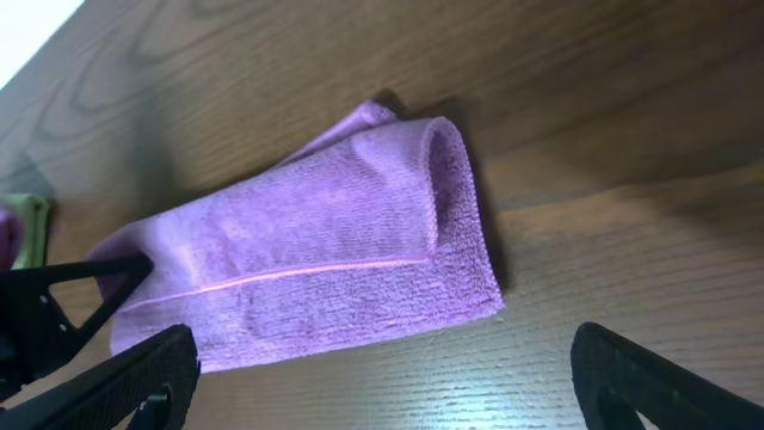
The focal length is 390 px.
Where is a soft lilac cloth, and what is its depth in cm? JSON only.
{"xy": [325, 258], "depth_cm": 21.0}
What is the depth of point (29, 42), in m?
0.460
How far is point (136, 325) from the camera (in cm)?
29.4
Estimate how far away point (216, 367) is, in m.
0.256
